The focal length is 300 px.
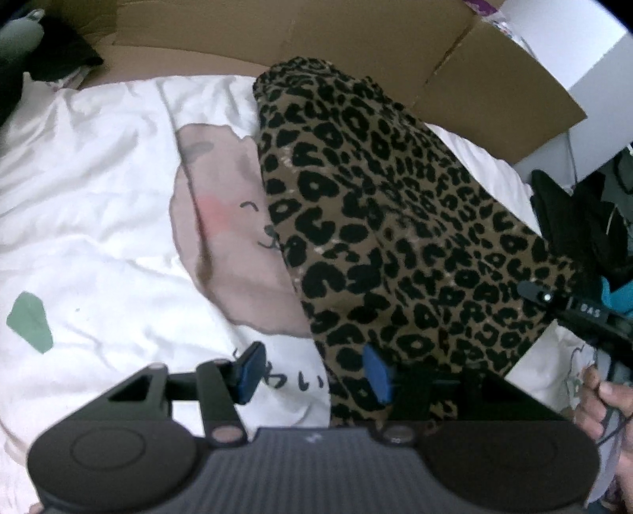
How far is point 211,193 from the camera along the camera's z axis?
232 mm

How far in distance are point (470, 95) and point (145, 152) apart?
1.507ft

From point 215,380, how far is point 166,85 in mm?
361

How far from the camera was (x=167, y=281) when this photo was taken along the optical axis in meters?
0.198

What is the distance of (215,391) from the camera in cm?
8.0

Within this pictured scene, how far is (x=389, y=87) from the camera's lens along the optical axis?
37.1 cm

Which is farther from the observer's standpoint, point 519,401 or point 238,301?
point 238,301

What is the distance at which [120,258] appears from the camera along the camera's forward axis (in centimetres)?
19.0

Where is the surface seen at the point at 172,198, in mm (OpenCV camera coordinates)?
(-119, -70, 219)

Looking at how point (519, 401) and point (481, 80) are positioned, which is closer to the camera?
point (519, 401)

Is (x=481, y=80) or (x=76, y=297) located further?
(x=481, y=80)

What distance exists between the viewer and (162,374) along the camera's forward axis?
87mm

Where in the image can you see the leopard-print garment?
[395, 253]

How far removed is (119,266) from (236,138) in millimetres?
166

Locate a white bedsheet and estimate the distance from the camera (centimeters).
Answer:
(98, 197), 19.9 centimeters

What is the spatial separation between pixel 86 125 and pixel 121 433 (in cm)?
31.7

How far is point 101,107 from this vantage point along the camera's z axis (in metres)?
0.221

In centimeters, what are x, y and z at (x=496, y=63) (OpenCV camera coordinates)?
(26.5, -31.9, 27.4)

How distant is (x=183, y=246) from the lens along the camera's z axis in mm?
209

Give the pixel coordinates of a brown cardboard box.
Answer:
[375, 50]
